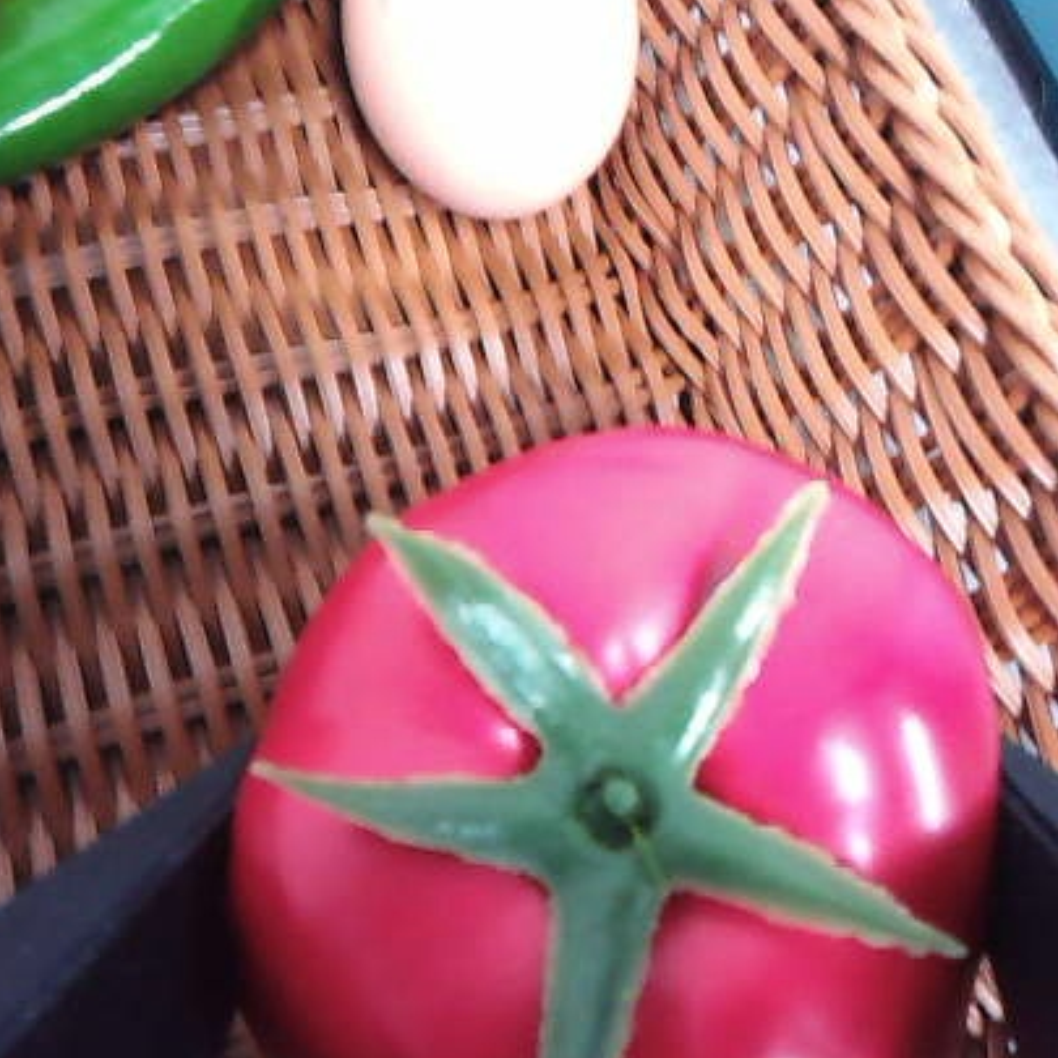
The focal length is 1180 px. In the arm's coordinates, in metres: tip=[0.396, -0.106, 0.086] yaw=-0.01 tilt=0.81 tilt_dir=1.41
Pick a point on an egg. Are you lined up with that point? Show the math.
Egg: pixel (492, 22)
Where the gripper would land if lowered vertically: (630, 764)
Error right in the picture ≈ -0.019 m
Error up in the picture ≈ 0.102 m
Picture right, in the arm's axes = (cos(yaw), sin(yaw)) = (cos(-0.01), sin(-0.01)) = (1.000, -0.010)
Picture up, in the arm's axes = (-sin(yaw), cos(yaw)) = (0.010, 1.000)
Move = error right × picture right + error up × picture up = -0.019 × (1.000, -0.010) + 0.102 × (0.010, 1.000) = (-0.018, 0.102) m
New position = tip + move = (0.396, -0.106) + (-0.018, 0.102) = (0.378, -0.004) m
Distance to move = √((-0.018)² + 0.102²) = 0.104 m
Lined up (within 0.02 m)? 0.104 ≥ 0.02, so no
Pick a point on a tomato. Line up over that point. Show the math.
Tomato: pixel (628, 766)
Where the gripper would land if lowered vertically: (630, 764)
Error right in the picture ≈ -0.007 m
Error up in the picture ≈ -0.008 m
Picture right, in the arm's axes = (cos(yaw), sin(yaw)) = (cos(-0.01), sin(-0.01)) = (1.000, -0.010)
Picture up, in the arm's axes = (-sin(yaw), cos(yaw)) = (0.010, 1.000)
Move = error right × picture right + error up × picture up = -0.007 × (1.000, -0.010) + (-0.008) × (0.010, 1.000) = (-0.007, -0.008) m
New position = tip + move = (0.396, -0.106) + (-0.007, -0.008) = (0.389, -0.114) m
Distance to move = √((-0.007)² + (-0.008)²) = 0.011 m
Lined up before moving (within 0.02 m)? 0.011 < 0.02, so yes
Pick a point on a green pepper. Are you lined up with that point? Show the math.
Green pepper: pixel (56, 35)
Where the gripper would land if lowered vertically: (630, 764)
Error right in the picture ≈ -0.079 m
Error up in the picture ≈ 0.102 m
Picture right, in the arm's axes = (cos(yaw), sin(yaw)) = (cos(-0.01), sin(-0.01)) = (1.000, -0.010)
Picture up, in the arm's axes = (-sin(yaw), cos(yaw)) = (0.010, 1.000)
Move = error right × picture right + error up × picture up = -0.079 × (1.000, -0.010) + 0.102 × (0.010, 1.000) = (-0.078, 0.103) m
New position = tip + move = (0.396, -0.106) + (-0.078, 0.103) = (0.318, -0.003) m
Distance to move = √((-0.078)² + 0.103²) = 0.129 m
Lined up (within 0.02 m)? 0.129 ≥ 0.02, so no
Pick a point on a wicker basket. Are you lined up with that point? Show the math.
Wicker basket: pixel (82, 531)
Where the gripper would land if lowered vertically: (630, 764)
Error right in the picture ≈ -0.072 m
Error up in the picture ≈ 0.041 m
Picture right, in the arm's axes = (cos(yaw), sin(yaw)) = (cos(-0.01), sin(-0.01)) = (1.000, -0.010)
Picture up, in the arm's axes = (-sin(yaw), cos(yaw)) = (0.010, 1.000)
Move = error right × picture right + error up × picture up = -0.072 × (1.000, -0.010) + 0.041 × (0.010, 1.000) = (-0.072, 0.042) m
New position = tip + move = (0.396, -0.106) + (-0.072, 0.042) = (0.324, -0.064) m
Distance to move = √((-0.072)² + 0.042²) = 0.083 m
Lined up (within 0.02 m)? 0.083 ≥ 0.02, so no
